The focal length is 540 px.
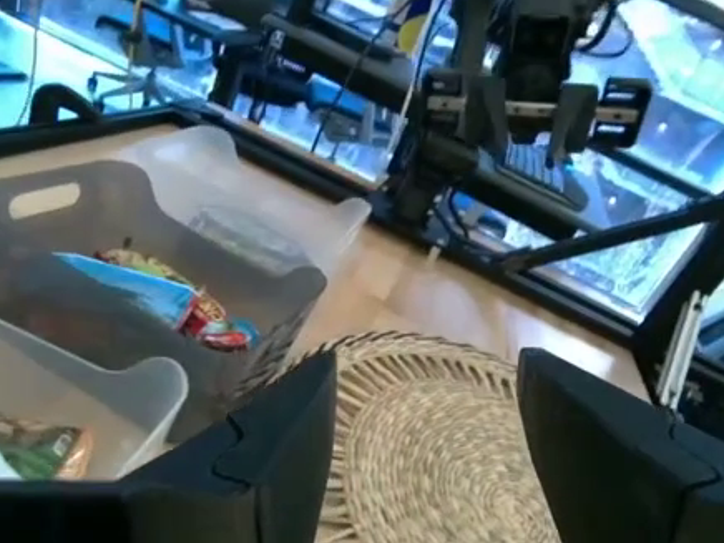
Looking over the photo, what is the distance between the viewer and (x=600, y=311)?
0.752 m

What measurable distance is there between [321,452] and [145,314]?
0.217 meters

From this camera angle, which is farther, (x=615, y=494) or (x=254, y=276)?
(x=254, y=276)

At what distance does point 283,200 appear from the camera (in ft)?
2.253

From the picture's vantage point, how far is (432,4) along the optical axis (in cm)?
126.6

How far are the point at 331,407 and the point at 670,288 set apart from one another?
71.6 cm

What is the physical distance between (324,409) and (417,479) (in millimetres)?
298

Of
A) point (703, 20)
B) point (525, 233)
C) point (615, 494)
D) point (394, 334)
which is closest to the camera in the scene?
point (615, 494)

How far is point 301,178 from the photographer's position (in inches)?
29.47

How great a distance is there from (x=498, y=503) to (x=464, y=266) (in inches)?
15.93

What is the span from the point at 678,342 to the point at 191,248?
0.576m

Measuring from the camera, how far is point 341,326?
493 millimetres

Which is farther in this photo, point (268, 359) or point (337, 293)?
point (337, 293)

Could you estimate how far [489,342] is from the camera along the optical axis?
578 mm

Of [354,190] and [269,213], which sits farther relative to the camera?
[354,190]

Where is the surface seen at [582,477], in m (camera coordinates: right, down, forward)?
(0.032, 0.030, 0.078)

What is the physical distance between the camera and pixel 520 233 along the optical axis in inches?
40.14

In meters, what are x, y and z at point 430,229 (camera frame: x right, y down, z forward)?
(0.095, -0.057, 0.743)

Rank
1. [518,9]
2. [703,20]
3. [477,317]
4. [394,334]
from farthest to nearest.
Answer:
1. [703,20]
2. [477,317]
3. [394,334]
4. [518,9]

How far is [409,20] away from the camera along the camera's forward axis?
4.286 ft

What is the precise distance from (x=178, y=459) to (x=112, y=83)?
3.748 meters

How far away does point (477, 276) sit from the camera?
73.2 centimetres

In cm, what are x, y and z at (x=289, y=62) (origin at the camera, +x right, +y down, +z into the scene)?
(-14.8, -42.8, 110.2)
